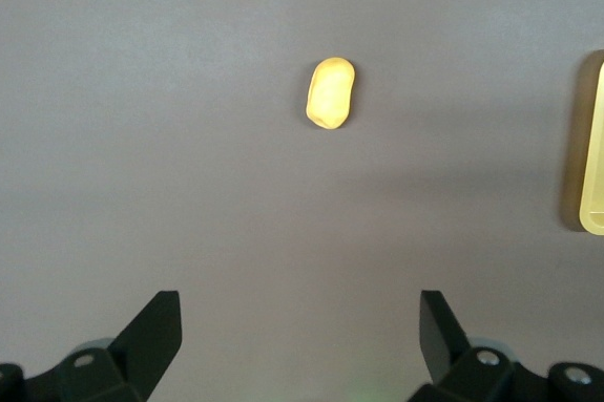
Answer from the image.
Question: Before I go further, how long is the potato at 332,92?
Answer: 0.095 m.

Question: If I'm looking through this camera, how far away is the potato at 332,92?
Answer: 0.523 m.

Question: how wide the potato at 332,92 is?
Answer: 0.058 m.

